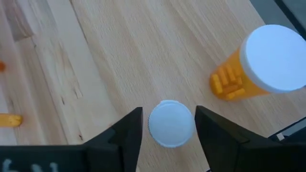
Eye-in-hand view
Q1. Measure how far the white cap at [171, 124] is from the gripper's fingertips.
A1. 0.019 metres

